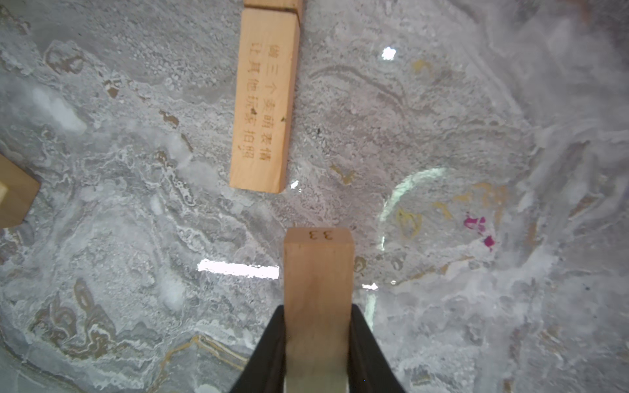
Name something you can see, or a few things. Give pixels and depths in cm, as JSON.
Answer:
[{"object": "wood block", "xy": [318, 265], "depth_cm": 7.8}, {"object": "engraved stem block", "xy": [264, 102], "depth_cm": 10.1}]

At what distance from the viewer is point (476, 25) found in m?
0.107

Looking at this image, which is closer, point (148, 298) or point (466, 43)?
point (466, 43)

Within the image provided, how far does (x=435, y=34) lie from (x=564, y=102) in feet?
0.233

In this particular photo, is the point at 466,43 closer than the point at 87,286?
Yes

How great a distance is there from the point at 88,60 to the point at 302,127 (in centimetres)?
11.8

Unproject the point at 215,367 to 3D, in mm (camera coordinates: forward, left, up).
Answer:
(134, 61, -99)

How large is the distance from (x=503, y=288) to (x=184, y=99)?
0.197 meters

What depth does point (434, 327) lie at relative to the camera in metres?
0.125

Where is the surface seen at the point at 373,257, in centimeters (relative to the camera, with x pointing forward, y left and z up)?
(12.2, -3.3, -3.4)

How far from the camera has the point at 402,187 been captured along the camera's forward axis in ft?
0.384

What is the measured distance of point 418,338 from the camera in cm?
12.7

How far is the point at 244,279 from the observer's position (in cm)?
12.7

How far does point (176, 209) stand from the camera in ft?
0.407

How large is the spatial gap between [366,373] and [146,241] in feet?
0.429

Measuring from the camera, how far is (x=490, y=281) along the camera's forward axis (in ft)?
0.397

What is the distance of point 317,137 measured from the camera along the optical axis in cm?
11.6

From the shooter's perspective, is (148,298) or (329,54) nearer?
(329,54)
